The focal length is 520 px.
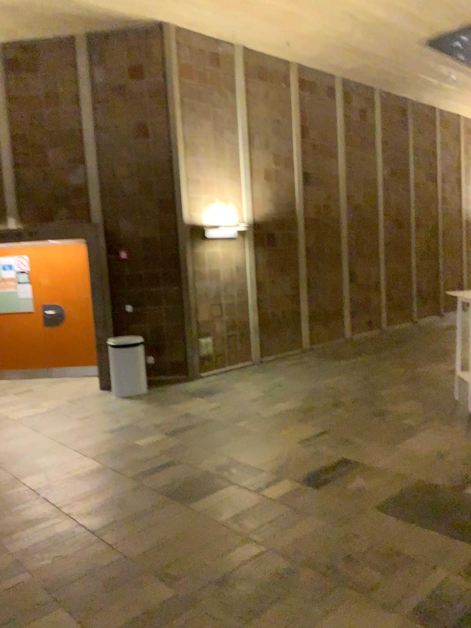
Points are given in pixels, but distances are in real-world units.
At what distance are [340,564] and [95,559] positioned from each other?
136 cm

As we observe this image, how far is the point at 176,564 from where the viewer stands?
2838mm

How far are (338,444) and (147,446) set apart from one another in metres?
1.66

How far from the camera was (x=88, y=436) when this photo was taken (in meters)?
4.86

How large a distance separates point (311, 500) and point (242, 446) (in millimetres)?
1143

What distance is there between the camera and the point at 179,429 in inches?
196

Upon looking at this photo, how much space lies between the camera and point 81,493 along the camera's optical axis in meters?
3.75

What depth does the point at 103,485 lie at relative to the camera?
3.85m

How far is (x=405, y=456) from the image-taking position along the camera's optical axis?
4.04 meters

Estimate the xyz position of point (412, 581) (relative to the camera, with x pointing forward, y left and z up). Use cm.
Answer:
(256, -87, -135)

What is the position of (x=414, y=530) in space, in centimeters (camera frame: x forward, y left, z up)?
(302, -104, -129)

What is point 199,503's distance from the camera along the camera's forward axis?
11.5 feet

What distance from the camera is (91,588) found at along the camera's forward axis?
2682 mm

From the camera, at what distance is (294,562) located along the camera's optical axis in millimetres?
2777

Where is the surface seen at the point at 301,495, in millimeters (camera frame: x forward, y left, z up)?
(3525, -455, -1275)
